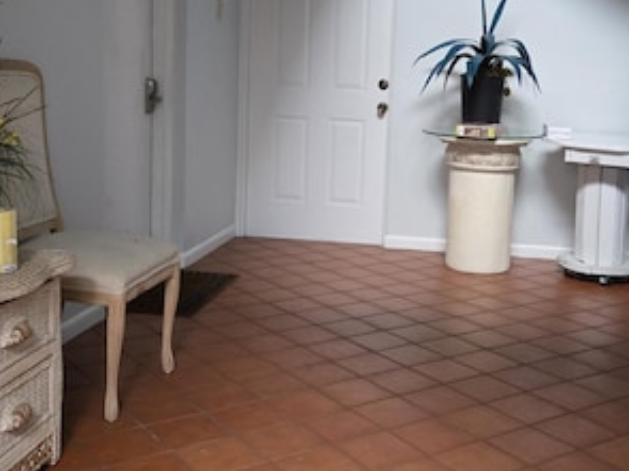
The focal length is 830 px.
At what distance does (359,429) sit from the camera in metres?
2.62

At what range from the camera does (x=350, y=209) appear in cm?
507

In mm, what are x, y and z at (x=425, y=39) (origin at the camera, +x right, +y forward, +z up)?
(644, 4712, 1139)

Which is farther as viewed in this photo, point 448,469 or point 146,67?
point 146,67

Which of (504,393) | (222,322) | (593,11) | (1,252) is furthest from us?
(593,11)

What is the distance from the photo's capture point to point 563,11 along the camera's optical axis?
4481mm

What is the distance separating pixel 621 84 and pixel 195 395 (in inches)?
118

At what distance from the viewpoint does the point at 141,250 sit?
109 inches

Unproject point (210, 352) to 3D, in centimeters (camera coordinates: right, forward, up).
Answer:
(-39, 323, -44)

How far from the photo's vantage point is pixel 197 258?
4607mm

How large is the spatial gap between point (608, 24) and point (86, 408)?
3360 millimetres

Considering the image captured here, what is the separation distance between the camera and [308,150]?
5.05 m

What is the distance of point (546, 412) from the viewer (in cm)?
276

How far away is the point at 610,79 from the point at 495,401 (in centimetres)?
243

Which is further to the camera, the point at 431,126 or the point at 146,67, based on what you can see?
the point at 431,126

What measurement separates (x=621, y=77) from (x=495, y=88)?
30.7 inches

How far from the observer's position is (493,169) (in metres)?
4.35

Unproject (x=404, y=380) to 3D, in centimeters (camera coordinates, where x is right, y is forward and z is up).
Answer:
(32, 300, -51)

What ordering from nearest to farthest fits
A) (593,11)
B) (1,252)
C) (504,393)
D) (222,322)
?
1. (1,252)
2. (504,393)
3. (222,322)
4. (593,11)

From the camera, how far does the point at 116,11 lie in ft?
12.1

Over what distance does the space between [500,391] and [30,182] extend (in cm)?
173

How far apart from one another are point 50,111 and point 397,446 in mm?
1727

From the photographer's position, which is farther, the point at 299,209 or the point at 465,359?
the point at 299,209
